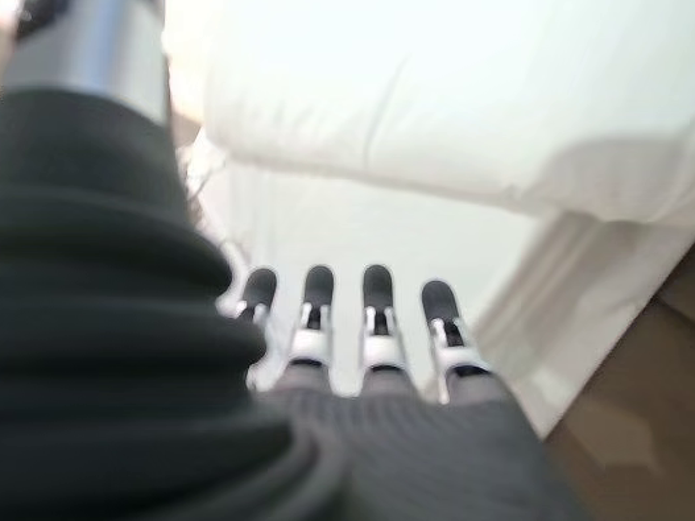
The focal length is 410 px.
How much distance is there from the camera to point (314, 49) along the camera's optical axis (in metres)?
0.590

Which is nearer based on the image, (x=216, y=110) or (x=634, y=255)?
(x=634, y=255)

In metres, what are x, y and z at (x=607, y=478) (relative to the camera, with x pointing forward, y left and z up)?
(0.445, -0.247, -0.205)

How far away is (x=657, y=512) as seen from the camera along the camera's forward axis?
41.5 centimetres

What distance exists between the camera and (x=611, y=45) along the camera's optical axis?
0.304 metres

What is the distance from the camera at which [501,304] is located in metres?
0.429

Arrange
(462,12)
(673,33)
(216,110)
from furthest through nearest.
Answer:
(216,110) → (462,12) → (673,33)

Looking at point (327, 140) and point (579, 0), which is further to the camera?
point (327, 140)

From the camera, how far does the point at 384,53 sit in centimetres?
46.7

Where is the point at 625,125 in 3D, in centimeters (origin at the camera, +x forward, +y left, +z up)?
(29.7, -19.3, 9.5)

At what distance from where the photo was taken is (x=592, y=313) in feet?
1.486

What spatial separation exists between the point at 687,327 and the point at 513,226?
0.186 m

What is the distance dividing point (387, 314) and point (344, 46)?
1.605 ft

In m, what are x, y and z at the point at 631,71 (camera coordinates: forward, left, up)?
(0.296, -0.198, 0.134)

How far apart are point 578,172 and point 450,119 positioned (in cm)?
12.2

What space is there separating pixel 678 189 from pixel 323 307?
28.0cm

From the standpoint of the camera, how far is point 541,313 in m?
0.445

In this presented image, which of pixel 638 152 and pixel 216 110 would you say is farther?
pixel 216 110

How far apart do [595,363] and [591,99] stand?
28.5cm

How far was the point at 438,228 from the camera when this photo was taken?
0.458m

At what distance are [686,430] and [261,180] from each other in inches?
30.03

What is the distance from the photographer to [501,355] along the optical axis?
1.494 ft

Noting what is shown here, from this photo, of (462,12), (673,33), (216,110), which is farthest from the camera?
(216,110)
